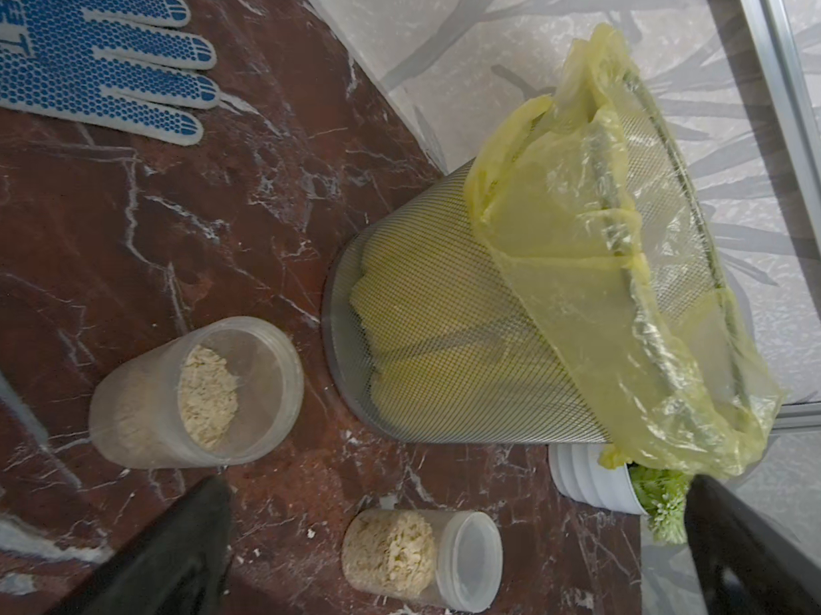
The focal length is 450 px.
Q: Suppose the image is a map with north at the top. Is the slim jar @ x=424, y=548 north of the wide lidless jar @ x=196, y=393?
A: no
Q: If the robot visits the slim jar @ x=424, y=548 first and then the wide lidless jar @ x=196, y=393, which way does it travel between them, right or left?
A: left
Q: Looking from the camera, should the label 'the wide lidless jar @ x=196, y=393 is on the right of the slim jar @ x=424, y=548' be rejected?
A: yes
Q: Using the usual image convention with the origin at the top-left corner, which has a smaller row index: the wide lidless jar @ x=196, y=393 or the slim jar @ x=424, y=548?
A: the wide lidless jar
